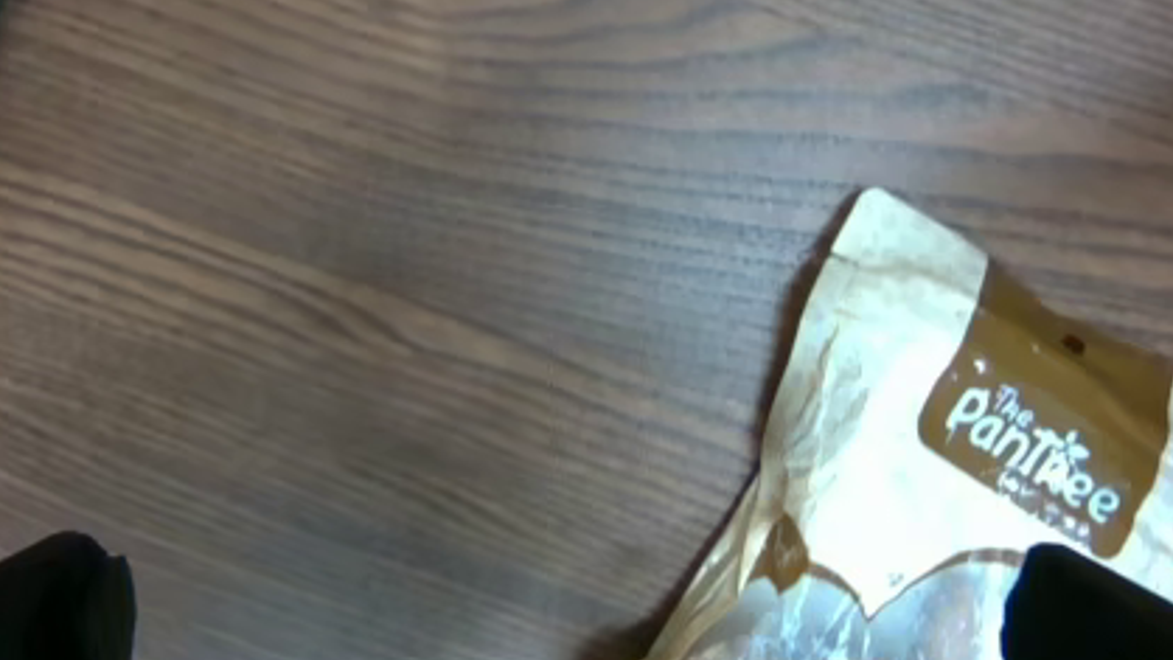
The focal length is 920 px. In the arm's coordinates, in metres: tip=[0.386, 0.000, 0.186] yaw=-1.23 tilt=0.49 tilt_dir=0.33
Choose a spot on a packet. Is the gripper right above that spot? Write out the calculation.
Packet: at (980, 433)
Spot straight below the gripper: (546, 392)
Offset right in the image ≈ 0.124 m
Offset up in the image ≈ -0.008 m
Image right, in the arm's axes = (cos(yaw), sin(yaw)) = (cos(-1.23), sin(-1.23)) = (0.334, -0.942)
Image up, in the arm's axes = (-sin(yaw), cos(yaw)) = (0.942, 0.334)
Move = offset right · image right + offset up · image up = 0.124 · (0.334, -0.942) + (-0.008) · (0.942, 0.334) = (0.034, -0.119) m
Target = tip + move = (0.386, 0.000) + (0.034, -0.119) = (0.420, -0.119) m
Distance to move = √(0.034² + (-0.119)²) = 0.124 m
Lined up (within 0.02 m)? 0.124 ≥ 0.02, so no
